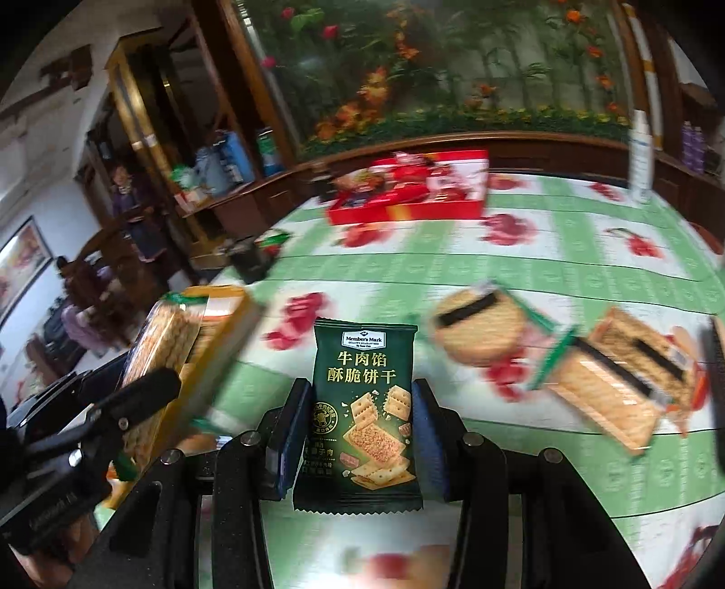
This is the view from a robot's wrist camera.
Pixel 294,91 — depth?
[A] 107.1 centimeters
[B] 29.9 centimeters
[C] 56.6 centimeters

[A] 107.1 centimeters

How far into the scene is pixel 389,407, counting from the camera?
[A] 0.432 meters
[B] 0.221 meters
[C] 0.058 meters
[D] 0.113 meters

[D] 0.113 meters

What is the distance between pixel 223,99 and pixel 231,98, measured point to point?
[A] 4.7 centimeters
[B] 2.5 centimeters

[A] 4.7 centimeters

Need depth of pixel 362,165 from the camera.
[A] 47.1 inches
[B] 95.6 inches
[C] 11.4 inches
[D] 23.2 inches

[A] 47.1 inches

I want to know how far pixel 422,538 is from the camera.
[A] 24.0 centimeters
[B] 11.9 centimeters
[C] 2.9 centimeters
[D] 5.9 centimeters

[B] 11.9 centimeters

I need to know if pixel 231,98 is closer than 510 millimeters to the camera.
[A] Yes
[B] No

[B] No

